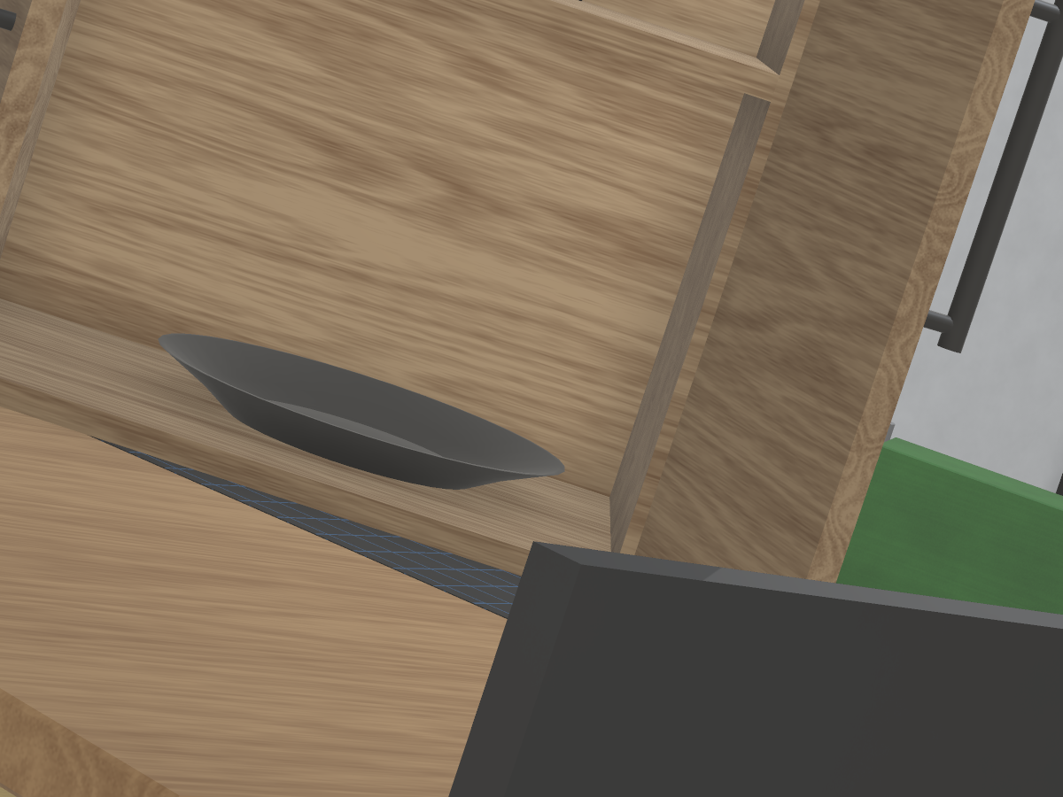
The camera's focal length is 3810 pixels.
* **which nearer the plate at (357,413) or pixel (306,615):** Pixel (306,615).
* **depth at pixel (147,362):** 2.0 m.
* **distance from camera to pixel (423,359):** 2.1 m.
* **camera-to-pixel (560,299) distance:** 2.1 m.
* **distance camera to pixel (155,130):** 2.0 m.
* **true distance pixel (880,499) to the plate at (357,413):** 0.3 m.
